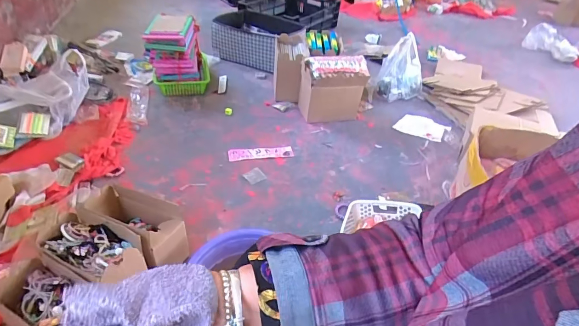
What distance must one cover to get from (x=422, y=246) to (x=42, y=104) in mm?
1470

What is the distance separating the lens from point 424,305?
295mm

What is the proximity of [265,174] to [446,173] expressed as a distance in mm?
654

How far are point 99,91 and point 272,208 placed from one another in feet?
3.367

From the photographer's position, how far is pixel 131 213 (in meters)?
0.905

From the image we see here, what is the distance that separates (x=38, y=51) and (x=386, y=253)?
2063 mm

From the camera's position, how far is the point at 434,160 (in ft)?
4.531

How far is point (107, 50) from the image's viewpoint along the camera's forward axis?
2010 millimetres

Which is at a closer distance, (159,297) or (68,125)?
(159,297)

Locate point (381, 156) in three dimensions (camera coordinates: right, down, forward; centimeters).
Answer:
(35.3, -2.7, 138.9)

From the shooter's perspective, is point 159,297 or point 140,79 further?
point 140,79

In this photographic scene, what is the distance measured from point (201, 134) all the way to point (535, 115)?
1.407m

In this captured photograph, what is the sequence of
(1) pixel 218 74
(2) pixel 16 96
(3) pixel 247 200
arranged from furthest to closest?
(1) pixel 218 74
(2) pixel 16 96
(3) pixel 247 200

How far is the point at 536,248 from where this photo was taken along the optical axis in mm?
201

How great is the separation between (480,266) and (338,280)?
117mm

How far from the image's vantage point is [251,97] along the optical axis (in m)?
1.647

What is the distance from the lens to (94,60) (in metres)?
1.804

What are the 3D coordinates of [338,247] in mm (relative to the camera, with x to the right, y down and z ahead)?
(46, 79, 335)

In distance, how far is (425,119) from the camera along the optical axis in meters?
1.597

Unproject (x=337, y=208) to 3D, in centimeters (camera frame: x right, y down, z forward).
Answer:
(14.7, 14.0, 111.1)

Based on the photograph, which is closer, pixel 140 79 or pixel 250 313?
pixel 250 313

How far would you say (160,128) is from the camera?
4.578ft

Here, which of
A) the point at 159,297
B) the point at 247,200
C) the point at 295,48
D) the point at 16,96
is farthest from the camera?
the point at 295,48
